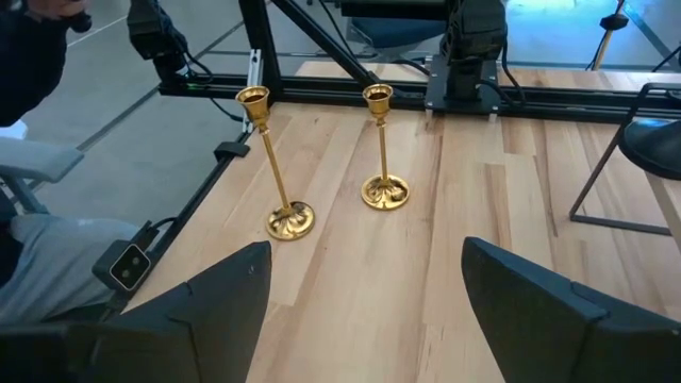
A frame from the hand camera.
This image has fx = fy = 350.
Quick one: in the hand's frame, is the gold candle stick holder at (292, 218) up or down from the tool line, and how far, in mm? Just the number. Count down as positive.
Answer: 139
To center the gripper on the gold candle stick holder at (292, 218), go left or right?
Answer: left
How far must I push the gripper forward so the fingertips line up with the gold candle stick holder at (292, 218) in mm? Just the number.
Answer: 325
